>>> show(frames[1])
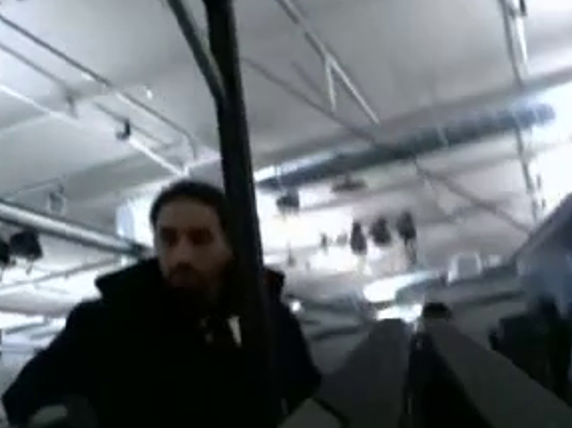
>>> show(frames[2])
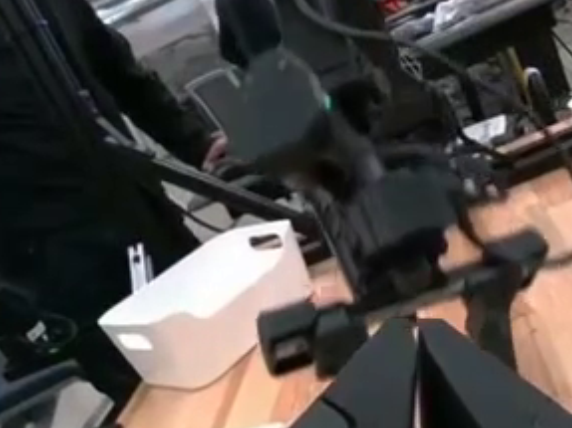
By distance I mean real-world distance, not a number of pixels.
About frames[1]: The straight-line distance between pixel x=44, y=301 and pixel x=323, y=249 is 2.23 meters.
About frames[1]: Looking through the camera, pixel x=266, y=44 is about 3.22 meters away.
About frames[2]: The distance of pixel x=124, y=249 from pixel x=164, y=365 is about 0.27 meters.
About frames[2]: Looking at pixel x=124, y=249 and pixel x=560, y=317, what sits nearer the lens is pixel x=560, y=317.
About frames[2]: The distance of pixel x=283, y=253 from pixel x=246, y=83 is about 0.32 meters.
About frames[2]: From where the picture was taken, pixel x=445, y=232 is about 0.34 meters away.
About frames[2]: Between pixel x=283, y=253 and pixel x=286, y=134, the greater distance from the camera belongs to pixel x=283, y=253.
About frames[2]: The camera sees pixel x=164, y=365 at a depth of 0.62 meters.
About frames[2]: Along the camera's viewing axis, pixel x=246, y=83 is 0.38 meters out.
